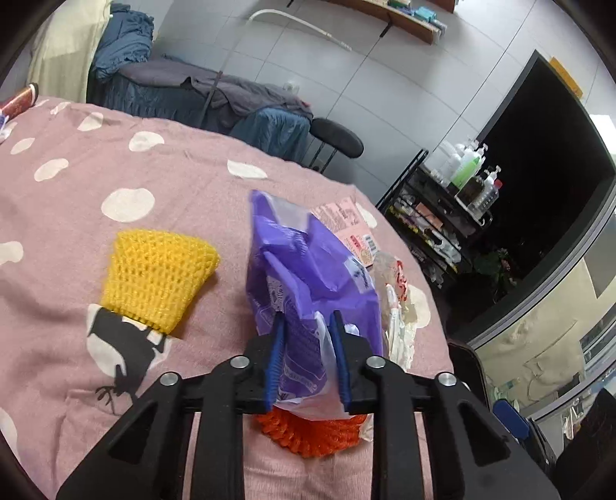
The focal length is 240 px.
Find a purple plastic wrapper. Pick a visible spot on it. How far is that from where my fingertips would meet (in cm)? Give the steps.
Where the fingertips would meet: at (308, 319), depth ≈ 13.1 cm
Purple plastic wrapper: at (302, 271), depth ≈ 12.5 cm
Ahead = object depth - fingertip depth = 12.5 - 13.1 = -0.6 cm
Right of the fingertips ≈ -0.3 cm
Down from the fingertips ≈ -2.7 cm
Distance = √(ahead² + right² + down²) = √((-0.6)² + (-0.3)² + (-2.7)²) = 2.8 cm
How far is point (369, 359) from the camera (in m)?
0.078
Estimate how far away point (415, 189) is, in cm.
74.1
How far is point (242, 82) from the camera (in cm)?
73.4
